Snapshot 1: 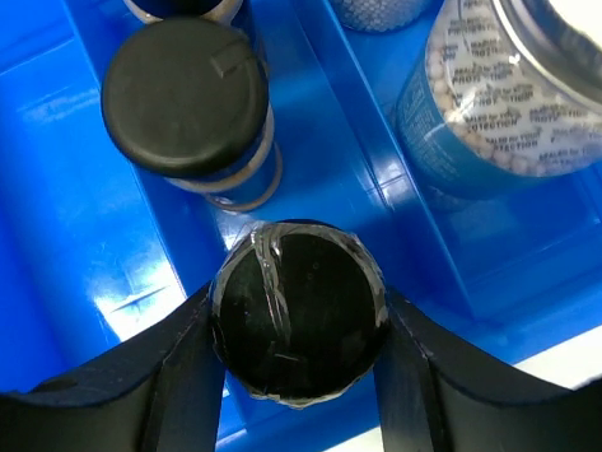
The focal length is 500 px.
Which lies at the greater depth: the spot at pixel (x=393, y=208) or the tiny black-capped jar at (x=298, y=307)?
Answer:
Farther: the spot at pixel (x=393, y=208)
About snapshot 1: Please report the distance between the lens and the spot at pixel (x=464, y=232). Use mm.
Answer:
Somewhere near 219 mm.
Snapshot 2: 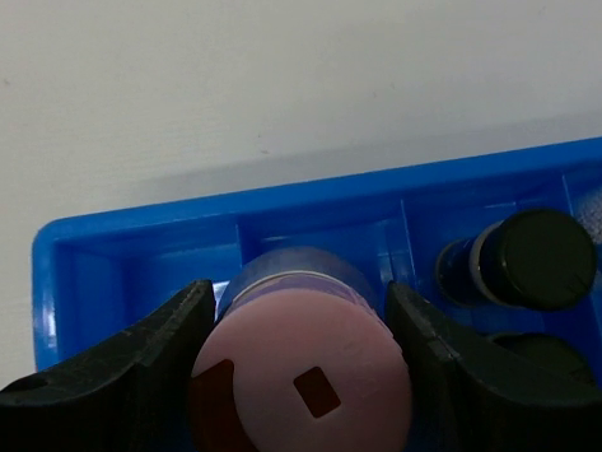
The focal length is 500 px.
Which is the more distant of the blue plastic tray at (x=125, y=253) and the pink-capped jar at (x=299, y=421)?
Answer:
The blue plastic tray, I'd say.
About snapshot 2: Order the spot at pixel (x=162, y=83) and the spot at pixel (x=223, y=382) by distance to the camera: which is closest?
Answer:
Looks like the spot at pixel (x=223, y=382).
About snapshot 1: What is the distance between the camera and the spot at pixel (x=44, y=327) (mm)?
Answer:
219 mm from the camera.
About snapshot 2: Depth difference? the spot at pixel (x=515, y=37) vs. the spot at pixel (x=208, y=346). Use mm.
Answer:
The gap is 221 mm.
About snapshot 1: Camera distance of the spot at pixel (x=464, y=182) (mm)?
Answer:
I'd say 157 mm.
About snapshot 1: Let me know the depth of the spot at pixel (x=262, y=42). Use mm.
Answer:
Maybe 220 mm.
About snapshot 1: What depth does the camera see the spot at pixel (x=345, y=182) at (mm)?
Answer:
Its depth is about 221 mm.
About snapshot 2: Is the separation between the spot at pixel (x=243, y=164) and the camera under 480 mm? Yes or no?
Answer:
yes
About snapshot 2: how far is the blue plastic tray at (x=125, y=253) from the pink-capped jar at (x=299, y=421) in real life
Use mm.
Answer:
Somewhere around 198 mm.
